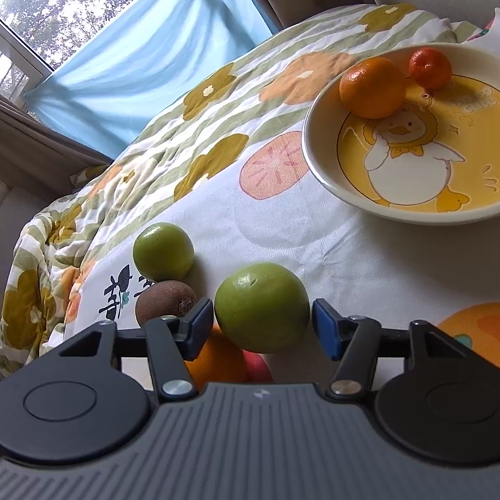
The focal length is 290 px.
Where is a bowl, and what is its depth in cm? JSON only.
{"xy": [469, 150], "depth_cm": 15.4}
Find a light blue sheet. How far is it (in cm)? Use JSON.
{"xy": [159, 47], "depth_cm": 117.9}
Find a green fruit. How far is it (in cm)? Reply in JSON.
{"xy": [261, 306], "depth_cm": 12.5}
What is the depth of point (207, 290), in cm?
23.0
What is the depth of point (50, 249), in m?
0.954
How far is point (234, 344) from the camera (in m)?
0.136
